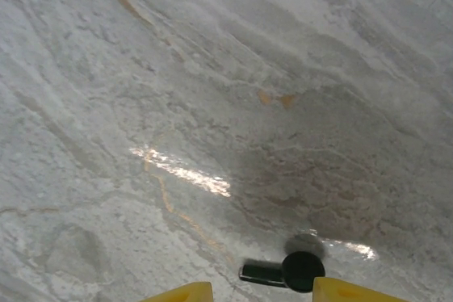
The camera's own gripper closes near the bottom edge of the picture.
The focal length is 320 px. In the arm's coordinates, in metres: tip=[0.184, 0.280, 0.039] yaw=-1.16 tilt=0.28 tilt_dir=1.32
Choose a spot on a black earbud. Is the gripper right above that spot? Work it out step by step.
Black earbud: at (300, 270)
Going straight down, the gripper lands at: (277, 251)
Gap right in the image ~ 0.009 m
Gap up in the image ~ -0.002 m
Image right, in the arm's axes = (cos(yaw), sin(yaw)) = (cos(-1.16), sin(-1.16)) = (0.399, -0.917)
Image up, in the arm's axes = (-sin(yaw), cos(yaw)) = (0.917, 0.399)
Move = gap right * image right + gap up * image up = 0.009 * (0.399, -0.917) + (-0.002) * (0.917, 0.399) = (0.002, -0.009) m
Target = tip + move = (0.184, 0.280) + (0.002, -0.009) = (0.186, 0.271) m
Distance to move = sqrt(0.002**2 + (-0.009)**2) = 0.009 m
Lined up (within 0.02 m)? 0.009 < 0.02, so yes
